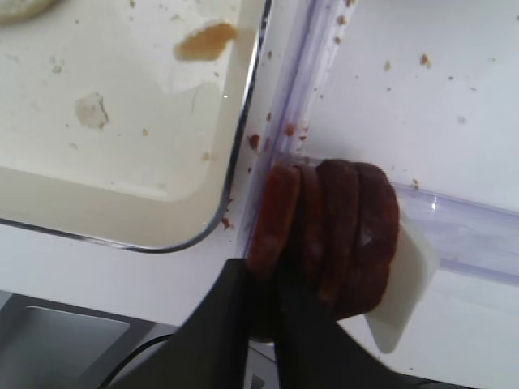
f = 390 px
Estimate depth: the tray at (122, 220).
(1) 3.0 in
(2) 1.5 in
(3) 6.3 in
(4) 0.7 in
3
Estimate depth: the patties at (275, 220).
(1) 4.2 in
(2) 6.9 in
1
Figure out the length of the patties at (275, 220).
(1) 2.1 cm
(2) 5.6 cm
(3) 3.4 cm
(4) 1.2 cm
3
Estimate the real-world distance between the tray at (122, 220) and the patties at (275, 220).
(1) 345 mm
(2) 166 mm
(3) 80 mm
3
